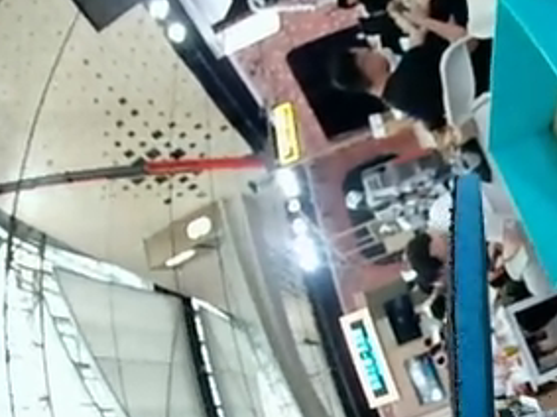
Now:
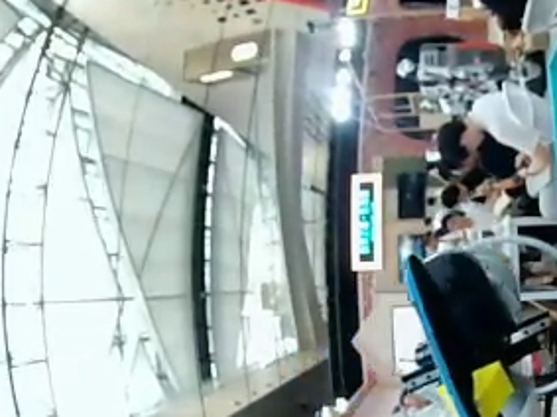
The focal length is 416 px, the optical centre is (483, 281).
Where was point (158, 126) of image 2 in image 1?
[140, 319]
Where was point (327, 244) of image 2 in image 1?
[339, 391]
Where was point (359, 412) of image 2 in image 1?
out of view
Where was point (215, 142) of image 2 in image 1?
[199, 322]
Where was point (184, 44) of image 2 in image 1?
[139, 234]
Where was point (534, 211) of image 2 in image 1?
[524, 293]
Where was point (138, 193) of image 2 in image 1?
[140, 387]
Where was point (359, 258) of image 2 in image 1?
[373, 395]
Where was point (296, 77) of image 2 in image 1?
[255, 240]
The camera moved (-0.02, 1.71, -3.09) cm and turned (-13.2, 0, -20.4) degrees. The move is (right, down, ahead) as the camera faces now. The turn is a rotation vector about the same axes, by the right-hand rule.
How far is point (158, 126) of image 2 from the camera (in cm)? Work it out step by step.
In image 1: (140, 319)
Lens distortion: too large to triangulate
Estimated depth ≈ 415.4 cm
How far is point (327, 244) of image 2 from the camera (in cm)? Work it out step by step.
In image 1: (339, 391)
Lens distortion: too large to triangulate
Estimated depth ≈ 705.1 cm
